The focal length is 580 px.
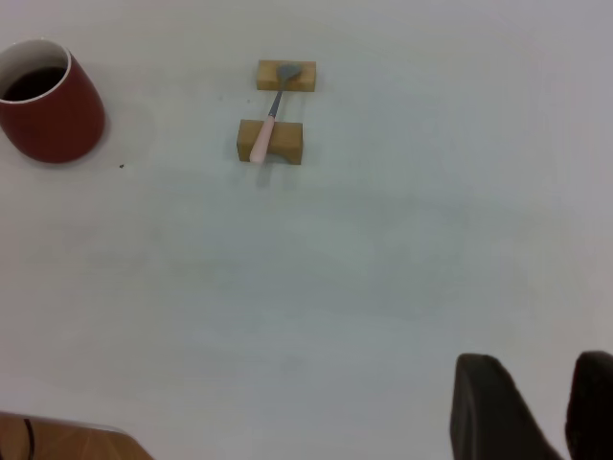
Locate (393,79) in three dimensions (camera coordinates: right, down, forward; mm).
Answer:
(96, -163, 611)

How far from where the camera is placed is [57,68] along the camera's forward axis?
55.8cm

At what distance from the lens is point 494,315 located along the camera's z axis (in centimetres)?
48.7

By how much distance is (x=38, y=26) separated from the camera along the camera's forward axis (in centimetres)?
64.3

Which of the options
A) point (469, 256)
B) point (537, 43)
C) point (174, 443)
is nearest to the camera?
point (174, 443)

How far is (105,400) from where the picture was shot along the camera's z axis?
452mm

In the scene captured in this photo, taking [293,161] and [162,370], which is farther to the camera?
[293,161]

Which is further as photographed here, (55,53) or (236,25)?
(236,25)

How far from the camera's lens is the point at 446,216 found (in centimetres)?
53.3

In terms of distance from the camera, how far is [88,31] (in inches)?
25.18

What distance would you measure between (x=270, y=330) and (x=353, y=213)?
0.134 metres

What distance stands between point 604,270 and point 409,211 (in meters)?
0.173

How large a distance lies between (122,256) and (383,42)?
357mm

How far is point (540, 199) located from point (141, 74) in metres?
0.416

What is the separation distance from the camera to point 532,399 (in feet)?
1.491

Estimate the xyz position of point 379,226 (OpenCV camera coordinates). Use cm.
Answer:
(7.1, -0.8, 52.7)

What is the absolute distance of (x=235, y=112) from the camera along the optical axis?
0.588 m

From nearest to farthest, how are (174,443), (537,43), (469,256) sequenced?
(174,443), (469,256), (537,43)

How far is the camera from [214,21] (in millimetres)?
649

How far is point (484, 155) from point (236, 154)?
239 mm

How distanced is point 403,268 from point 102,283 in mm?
258

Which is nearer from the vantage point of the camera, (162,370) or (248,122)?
(162,370)

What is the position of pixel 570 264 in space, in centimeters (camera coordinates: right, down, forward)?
(23.3, 2.6, 51.0)
